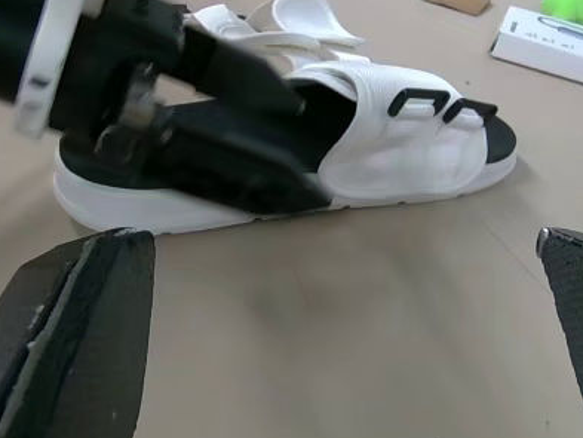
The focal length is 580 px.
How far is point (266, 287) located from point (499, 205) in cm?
15.9

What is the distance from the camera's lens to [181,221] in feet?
0.84

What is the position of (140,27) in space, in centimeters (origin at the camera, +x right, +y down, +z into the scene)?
(-5.1, -6.4, 19.4)

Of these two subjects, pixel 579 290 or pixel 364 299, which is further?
pixel 364 299

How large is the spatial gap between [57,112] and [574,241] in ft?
0.55

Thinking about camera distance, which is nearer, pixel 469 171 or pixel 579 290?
pixel 579 290

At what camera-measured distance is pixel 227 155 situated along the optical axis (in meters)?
0.20

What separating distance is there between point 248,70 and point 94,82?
0.07 meters

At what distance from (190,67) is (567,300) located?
0.562 feet

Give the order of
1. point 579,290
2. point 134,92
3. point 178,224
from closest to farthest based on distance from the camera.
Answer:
point 579,290 → point 134,92 → point 178,224

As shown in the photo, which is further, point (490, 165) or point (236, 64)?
point (490, 165)

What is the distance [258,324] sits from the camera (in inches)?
9.22

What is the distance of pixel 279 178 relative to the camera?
210mm

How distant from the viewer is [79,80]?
0.632 ft

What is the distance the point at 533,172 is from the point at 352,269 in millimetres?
170

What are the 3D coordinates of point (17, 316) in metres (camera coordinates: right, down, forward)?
(-0.031, 0.011, 0.067)

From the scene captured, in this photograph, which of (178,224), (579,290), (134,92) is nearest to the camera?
(579,290)

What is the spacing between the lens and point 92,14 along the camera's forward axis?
18.7cm

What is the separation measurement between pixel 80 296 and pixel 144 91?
0.13 m

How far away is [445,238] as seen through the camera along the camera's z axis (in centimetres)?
30.2

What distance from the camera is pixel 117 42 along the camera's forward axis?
0.19m

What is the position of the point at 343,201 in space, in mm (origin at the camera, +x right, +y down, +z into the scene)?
(25, -9, 287)

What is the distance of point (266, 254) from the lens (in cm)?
26.5
